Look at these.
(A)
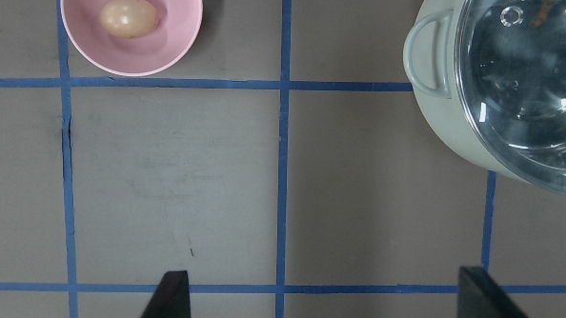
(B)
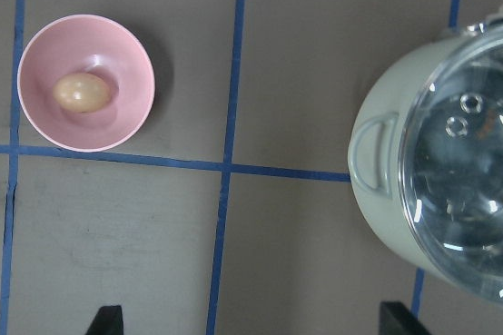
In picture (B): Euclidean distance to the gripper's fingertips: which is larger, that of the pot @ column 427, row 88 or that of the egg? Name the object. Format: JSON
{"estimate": "egg"}
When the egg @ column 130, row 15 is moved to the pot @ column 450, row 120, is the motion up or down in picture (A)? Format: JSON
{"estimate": "down"}
